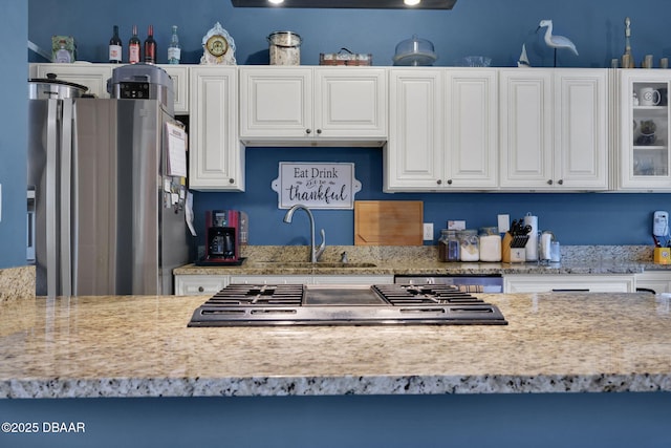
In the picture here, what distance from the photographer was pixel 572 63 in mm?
3627

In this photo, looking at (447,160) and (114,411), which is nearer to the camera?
(114,411)

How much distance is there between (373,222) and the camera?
358 cm

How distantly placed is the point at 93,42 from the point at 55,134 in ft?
4.05

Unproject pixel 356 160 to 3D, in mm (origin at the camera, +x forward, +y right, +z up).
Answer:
(3594, 155, 461)

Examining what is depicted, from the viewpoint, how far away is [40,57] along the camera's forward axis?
3.49 m

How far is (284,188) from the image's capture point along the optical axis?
358 centimetres

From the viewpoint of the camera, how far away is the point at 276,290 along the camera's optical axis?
1.52 m

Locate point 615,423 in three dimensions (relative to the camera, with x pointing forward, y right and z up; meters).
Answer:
(0.90, 0.50, -0.36)

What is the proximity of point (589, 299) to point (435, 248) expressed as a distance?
2071 mm

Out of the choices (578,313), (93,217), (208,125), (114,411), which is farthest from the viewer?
(208,125)

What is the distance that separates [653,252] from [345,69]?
8.34 ft

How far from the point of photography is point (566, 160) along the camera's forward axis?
3.23 metres

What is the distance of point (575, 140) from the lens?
10.6 feet

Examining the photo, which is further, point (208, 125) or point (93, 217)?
point (208, 125)

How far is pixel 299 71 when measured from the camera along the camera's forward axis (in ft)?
10.4

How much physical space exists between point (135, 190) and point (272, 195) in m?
1.14

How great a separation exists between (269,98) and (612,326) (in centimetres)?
256

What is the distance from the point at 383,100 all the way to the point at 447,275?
1186 mm

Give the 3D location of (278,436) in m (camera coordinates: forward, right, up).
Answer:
(0.87, -0.10, -0.37)

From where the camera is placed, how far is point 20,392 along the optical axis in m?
0.70

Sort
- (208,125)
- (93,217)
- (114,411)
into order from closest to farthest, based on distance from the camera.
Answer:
(114,411) < (93,217) < (208,125)

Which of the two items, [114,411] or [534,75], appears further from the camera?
[534,75]
